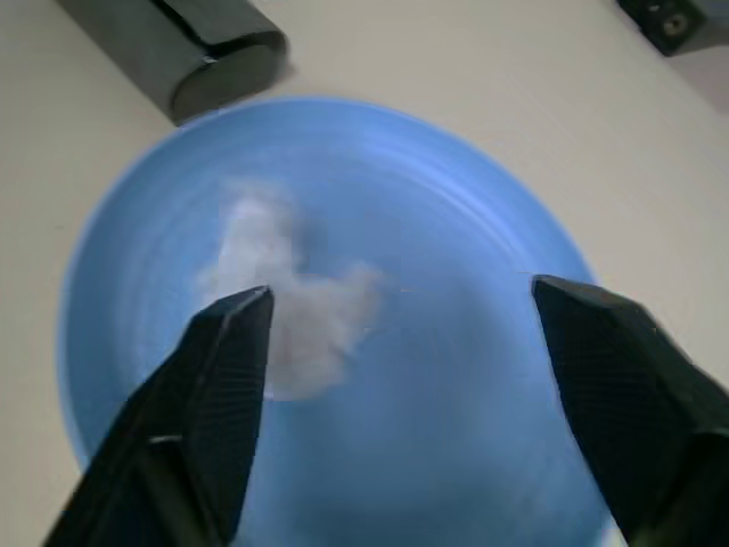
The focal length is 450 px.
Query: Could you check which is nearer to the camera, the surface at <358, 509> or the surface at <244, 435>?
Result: Between the surface at <358, 509> and the surface at <244, 435>, the one closer to the camera is the surface at <244, 435>.
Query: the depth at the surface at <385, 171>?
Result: The camera sees the surface at <385, 171> at a depth of 8.6 inches.
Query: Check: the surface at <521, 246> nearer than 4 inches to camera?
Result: nope
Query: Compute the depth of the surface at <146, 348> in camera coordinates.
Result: The surface at <146, 348> lies at roughly 5.5 inches from the camera.
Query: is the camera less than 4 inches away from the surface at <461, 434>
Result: nope
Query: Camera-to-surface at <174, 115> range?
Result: The distance from the camera to the surface at <174, 115> is 7.6 inches.
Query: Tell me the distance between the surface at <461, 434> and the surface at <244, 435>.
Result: As the crow flies, the surface at <461, 434> to the surface at <244, 435> is 4.3 inches.
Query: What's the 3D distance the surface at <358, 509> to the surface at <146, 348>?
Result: The distance of the surface at <358, 509> from the surface at <146, 348> is about 3.3 inches.
